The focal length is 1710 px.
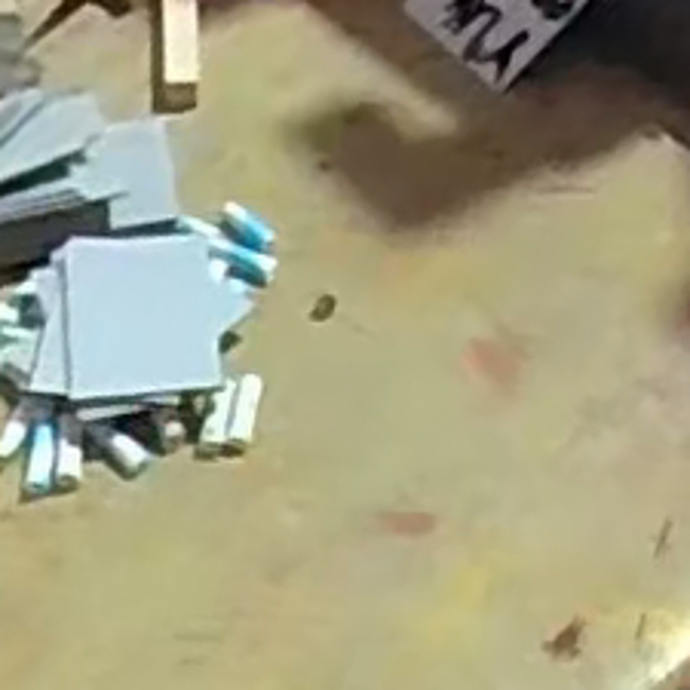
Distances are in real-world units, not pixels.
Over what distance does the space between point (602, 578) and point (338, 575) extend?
66mm

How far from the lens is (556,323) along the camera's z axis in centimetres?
49.5

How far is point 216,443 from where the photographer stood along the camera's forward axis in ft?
1.504

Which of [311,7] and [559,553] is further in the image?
[311,7]

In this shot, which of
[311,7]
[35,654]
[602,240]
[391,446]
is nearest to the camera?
[35,654]

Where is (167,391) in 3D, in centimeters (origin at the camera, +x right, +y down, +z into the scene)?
(-4.8, 1.2, 45.8)

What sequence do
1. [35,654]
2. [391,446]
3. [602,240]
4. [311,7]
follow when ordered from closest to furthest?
1. [35,654]
2. [391,446]
3. [602,240]
4. [311,7]

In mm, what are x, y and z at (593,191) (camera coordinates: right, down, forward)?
(74, -46, 528)

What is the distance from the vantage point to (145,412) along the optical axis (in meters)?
0.459

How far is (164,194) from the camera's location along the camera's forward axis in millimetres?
511

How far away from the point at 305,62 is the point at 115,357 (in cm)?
15.4

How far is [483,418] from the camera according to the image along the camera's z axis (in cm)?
47.2

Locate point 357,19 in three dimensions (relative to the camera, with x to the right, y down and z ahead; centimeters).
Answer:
(0.4, -10.8, 58.7)

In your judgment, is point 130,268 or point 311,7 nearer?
point 130,268

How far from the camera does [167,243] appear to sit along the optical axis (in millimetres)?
495

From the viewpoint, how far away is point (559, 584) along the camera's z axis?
429 millimetres

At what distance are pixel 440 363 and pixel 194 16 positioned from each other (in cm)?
16.5

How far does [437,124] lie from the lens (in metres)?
0.550

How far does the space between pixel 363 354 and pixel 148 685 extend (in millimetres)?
122

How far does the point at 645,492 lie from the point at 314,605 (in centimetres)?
9.3

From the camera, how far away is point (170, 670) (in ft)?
1.355

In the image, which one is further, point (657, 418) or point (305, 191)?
point (305, 191)

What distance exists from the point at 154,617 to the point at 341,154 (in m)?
0.179
